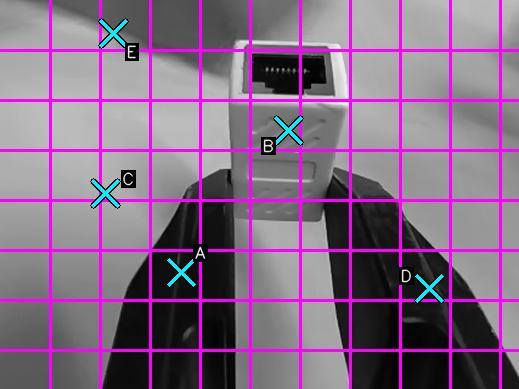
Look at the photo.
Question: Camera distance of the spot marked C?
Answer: 15.2 cm

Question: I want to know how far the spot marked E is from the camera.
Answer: 21.8 cm

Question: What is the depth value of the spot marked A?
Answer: 6.7 cm

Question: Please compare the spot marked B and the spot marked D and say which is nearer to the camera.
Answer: The spot marked D

